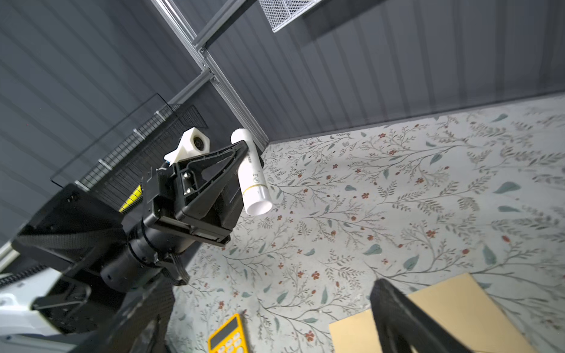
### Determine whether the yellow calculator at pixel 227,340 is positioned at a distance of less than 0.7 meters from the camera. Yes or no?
Yes

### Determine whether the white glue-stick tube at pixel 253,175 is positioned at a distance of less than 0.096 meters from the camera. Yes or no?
No

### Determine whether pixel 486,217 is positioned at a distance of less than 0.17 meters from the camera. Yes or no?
No

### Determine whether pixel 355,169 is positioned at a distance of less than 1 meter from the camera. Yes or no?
Yes

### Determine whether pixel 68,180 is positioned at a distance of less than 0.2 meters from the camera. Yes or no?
No

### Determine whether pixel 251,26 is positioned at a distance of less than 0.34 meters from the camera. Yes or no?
No

